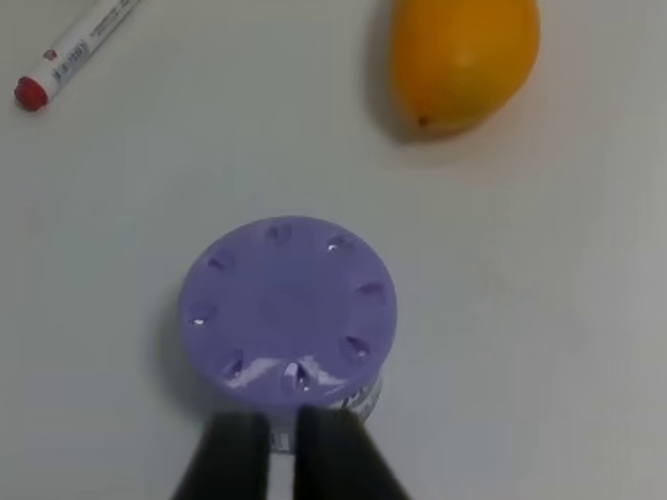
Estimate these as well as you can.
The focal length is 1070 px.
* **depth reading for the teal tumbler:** Not in frame.
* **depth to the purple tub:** 14 in.
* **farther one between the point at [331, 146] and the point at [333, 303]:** The point at [331, 146].
